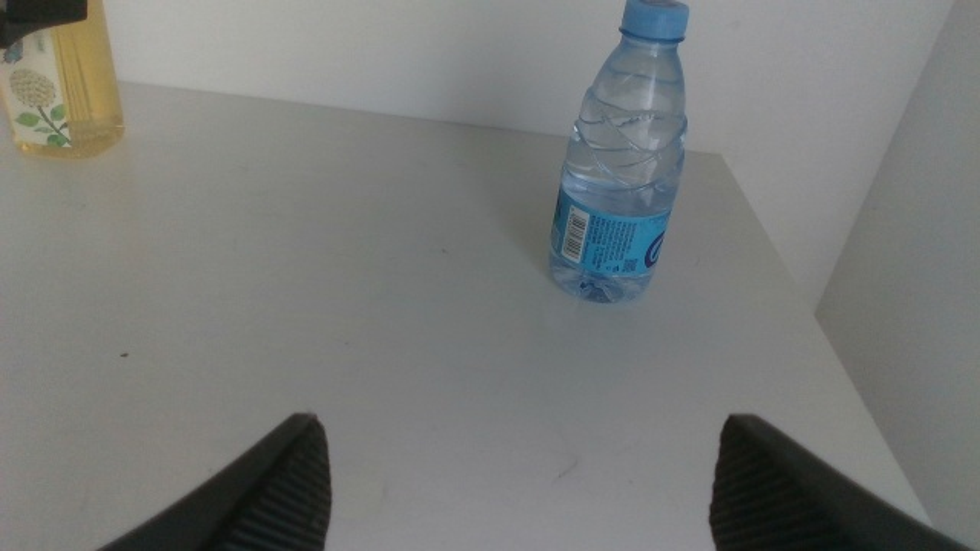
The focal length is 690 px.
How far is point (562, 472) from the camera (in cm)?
30.7
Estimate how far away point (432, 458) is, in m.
0.307
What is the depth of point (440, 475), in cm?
30.0
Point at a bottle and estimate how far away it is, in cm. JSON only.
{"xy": [623, 158], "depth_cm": 36.6}
